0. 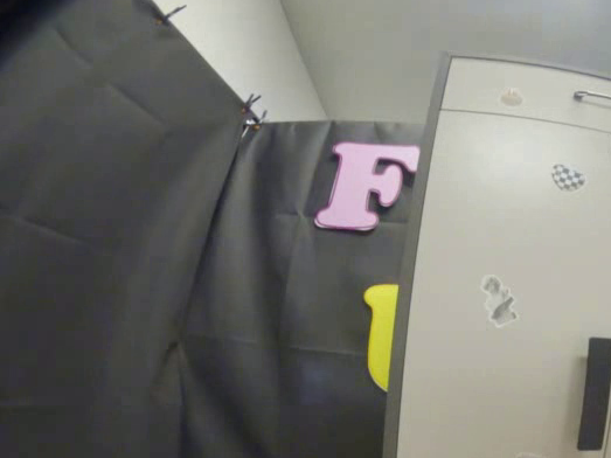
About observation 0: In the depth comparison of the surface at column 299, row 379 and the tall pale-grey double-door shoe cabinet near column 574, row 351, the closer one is the tall pale-grey double-door shoe cabinet near column 574, row 351.
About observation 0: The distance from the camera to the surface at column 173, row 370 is 35.0 in.
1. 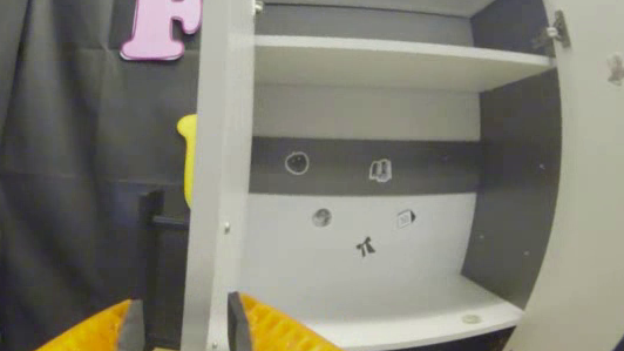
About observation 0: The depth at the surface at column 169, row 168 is 39.1 in.
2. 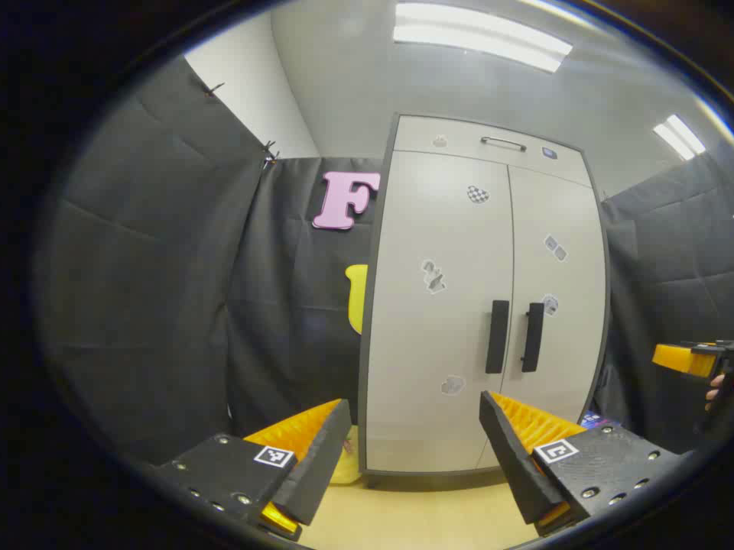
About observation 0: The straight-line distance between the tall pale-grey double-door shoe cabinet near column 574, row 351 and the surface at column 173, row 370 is 36.0 in.
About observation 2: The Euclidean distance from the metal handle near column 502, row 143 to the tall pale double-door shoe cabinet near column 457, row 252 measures 14.4 in.
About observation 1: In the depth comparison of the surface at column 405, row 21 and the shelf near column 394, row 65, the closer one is the shelf near column 394, row 65.
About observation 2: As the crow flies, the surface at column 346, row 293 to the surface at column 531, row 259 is 26.5 in.
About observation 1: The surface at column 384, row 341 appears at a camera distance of 22.0 in.
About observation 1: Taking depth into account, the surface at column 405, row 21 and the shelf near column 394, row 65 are 11.4 in apart.
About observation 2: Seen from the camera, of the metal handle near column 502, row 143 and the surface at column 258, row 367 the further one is the surface at column 258, row 367.
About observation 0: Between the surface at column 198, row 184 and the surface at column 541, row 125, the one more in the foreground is the surface at column 541, row 125.
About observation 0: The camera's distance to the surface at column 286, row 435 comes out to 33.3 in.
